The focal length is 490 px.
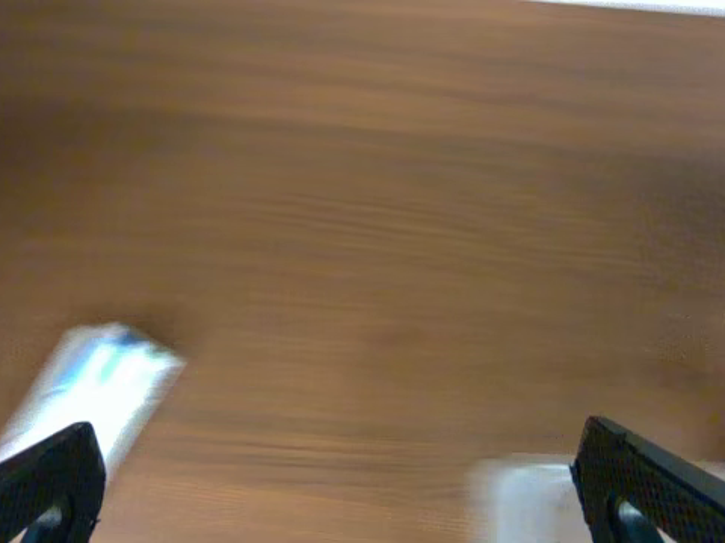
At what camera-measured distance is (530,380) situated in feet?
1.130

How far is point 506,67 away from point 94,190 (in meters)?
0.353

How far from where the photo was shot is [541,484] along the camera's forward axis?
325mm

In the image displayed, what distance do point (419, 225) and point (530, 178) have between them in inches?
3.83

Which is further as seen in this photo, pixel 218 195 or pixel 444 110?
pixel 444 110

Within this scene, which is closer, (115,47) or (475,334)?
(475,334)

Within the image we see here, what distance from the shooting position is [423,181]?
38.6 cm

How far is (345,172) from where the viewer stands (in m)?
0.387

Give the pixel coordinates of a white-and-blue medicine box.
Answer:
(103, 391)

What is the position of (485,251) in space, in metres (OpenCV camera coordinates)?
(0.092, -0.015, 0.371)

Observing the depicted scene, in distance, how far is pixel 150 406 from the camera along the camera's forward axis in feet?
1.094

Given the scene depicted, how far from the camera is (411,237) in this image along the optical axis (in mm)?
373

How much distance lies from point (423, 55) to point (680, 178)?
0.751 feet

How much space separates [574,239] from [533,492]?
0.602 feet

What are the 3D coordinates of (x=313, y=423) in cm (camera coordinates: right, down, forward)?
(-3.4, 10.4, 33.4)

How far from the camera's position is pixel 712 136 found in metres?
0.402

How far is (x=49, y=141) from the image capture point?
1.282 ft
